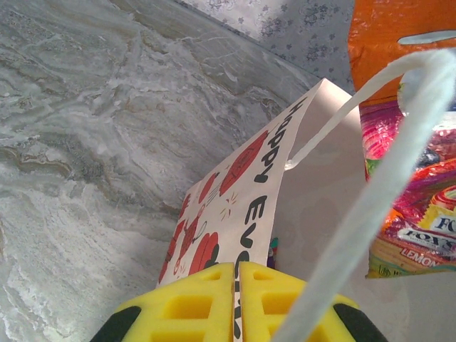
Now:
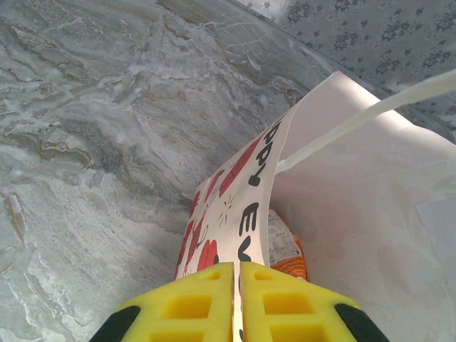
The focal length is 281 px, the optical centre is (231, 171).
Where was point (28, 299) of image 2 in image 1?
[7, 313]
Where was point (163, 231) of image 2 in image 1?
[145, 238]
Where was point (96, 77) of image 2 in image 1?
[75, 91]
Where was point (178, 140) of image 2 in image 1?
[158, 150]
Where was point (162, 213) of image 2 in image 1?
[144, 221]
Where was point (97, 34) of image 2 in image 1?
[75, 50]
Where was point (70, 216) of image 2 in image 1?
[51, 227]
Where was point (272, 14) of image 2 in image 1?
[246, 29]
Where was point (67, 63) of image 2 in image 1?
[46, 78]
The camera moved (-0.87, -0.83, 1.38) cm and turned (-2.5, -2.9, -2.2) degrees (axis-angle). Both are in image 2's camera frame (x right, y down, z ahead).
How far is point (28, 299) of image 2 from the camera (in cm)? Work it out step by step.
In image 1: (7, 313)
Lens distortion: small
Without the rotation = (7, 313) rotated by (2.5, 2.9, 2.2) degrees = (29, 285)
Shift in y = 285 - 299 = -14 px
Pixels from centre = 285 - 171 = 114 px
Depth = (focal length * move down - pixels from centre * move ahead) / shift = (281 * (-0.83) - 114 * 1.38) / (-14) = (-233.23 - 157.32) / (-14) = -390.55 / (-14) = 27.9 cm
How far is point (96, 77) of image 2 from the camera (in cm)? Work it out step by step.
In image 1: (75, 91)
Lens distortion: small
Without the rotation = (75, 91) rotated by (2.5, 2.9, 2.2) degrees = (94, 74)
Shift in y = 74 - 77 = -3 px, too small to triangulate
Depth by eye ≈ 36.4 cm
